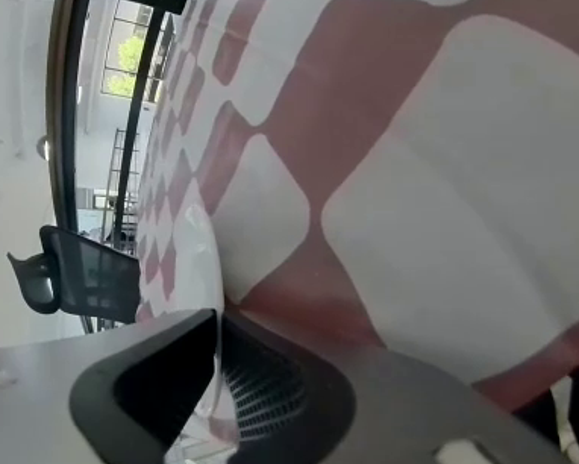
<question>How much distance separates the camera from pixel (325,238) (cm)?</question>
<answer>Approx. 9.9cm</answer>
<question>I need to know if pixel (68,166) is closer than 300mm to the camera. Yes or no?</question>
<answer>No</answer>
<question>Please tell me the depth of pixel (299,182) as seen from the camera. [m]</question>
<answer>Approx. 0.109m</answer>
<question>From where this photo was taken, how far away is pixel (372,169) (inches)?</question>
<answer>Approx. 3.3in</answer>
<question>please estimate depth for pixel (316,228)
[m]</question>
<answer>Approx. 0.103m</answer>
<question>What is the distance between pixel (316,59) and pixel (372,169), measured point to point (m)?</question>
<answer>Approx. 0.064m</answer>
